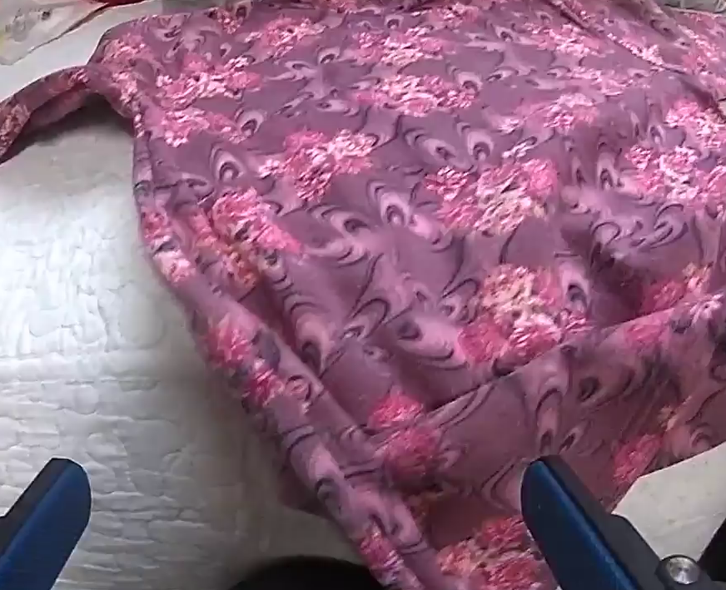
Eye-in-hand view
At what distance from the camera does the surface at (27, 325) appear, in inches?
8.2 in
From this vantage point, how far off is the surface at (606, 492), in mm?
150 mm
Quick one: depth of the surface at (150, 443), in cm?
17.5 cm
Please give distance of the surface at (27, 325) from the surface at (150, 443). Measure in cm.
9.7 cm
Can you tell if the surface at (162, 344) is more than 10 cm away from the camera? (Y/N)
Y
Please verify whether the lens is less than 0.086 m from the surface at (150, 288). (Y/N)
N
